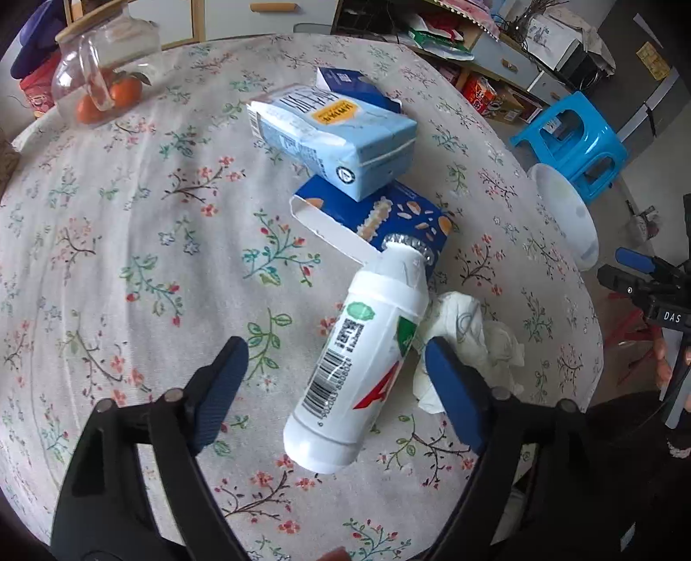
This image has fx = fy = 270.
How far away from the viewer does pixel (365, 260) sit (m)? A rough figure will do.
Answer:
I'd say 0.16 metres.
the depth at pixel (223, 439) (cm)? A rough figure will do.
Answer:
11 centimetres from the camera.
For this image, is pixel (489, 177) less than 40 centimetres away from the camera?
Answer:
Yes.
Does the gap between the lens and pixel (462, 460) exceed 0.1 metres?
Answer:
Yes.
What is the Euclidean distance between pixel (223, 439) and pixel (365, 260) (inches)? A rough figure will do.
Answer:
The distance is about 5 inches.
